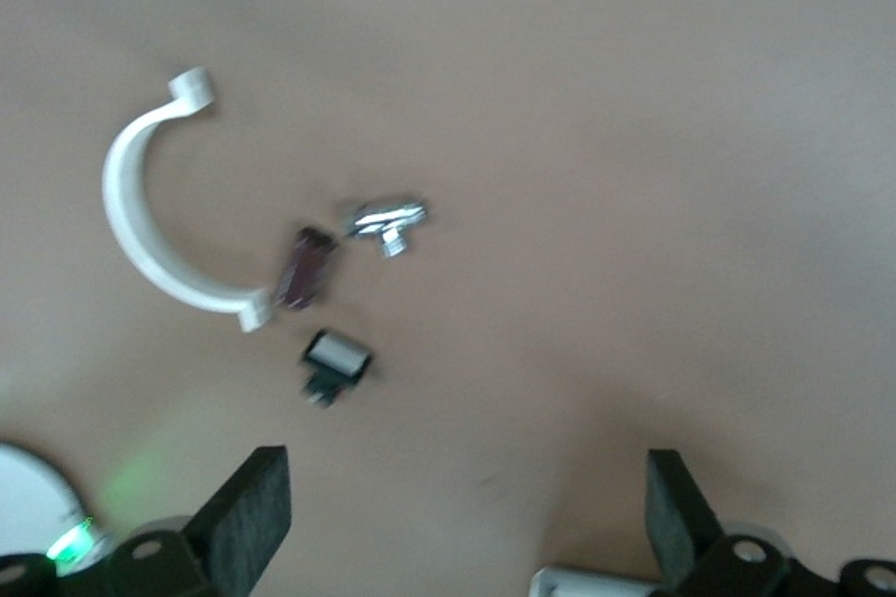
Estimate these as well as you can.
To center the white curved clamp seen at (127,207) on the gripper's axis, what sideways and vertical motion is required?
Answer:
Move 279 millimeters to the left and 72 millimeters up.
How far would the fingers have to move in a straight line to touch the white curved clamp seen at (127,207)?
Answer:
Estimated at 417 millimeters.
